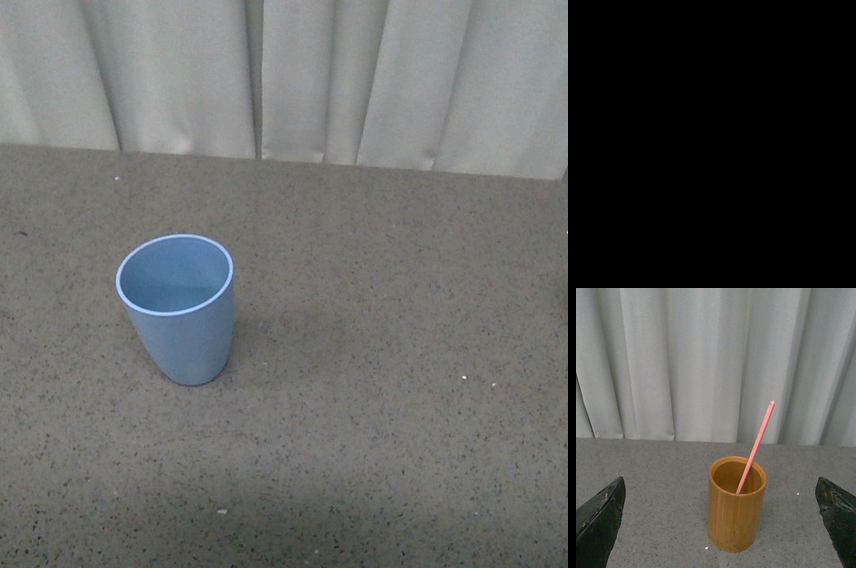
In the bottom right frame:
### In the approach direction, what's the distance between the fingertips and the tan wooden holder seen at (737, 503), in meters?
Looks like 0.140 meters.

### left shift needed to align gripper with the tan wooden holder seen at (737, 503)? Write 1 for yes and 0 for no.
0

